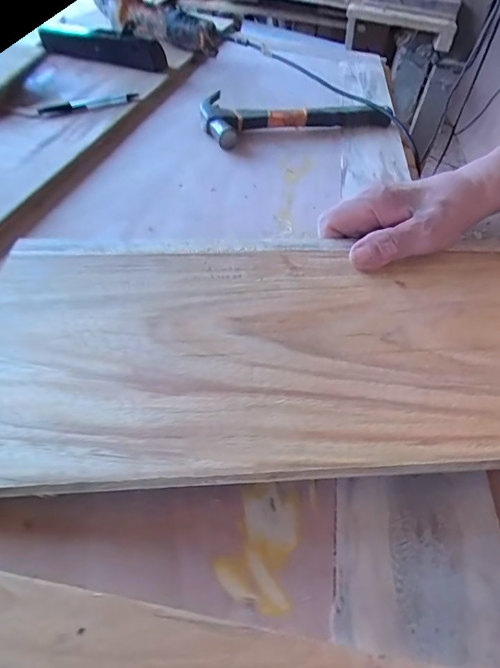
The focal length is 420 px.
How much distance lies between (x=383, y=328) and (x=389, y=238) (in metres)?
0.081

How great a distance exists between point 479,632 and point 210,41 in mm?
970

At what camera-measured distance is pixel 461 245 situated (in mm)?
364

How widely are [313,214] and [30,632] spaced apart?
41.3 centimetres

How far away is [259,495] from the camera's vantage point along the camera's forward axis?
0.229 metres

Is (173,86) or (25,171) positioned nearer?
(25,171)

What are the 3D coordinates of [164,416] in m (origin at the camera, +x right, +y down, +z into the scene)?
(-0.048, 0.046, 0.231)

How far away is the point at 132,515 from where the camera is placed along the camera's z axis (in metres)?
0.210

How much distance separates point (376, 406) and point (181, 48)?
0.801m

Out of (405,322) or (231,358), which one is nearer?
(231,358)

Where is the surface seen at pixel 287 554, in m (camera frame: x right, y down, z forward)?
(0.019, 0.111, 0.210)

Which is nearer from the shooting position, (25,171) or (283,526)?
(283,526)

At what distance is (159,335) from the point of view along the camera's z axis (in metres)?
0.273

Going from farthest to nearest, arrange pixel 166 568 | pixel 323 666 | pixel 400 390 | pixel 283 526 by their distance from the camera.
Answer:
1. pixel 400 390
2. pixel 283 526
3. pixel 166 568
4. pixel 323 666

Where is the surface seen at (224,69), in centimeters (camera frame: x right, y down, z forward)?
(-5.0, -50.7, 79.7)

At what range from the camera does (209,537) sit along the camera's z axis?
0.209 m

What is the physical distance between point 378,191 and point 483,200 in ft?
0.284

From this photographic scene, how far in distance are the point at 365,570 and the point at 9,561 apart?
17.3 centimetres

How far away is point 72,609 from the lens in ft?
0.567

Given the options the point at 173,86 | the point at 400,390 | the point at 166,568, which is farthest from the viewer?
the point at 173,86

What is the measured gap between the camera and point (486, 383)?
25.9 centimetres

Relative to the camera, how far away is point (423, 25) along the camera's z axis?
3.959ft

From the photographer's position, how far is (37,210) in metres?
0.379
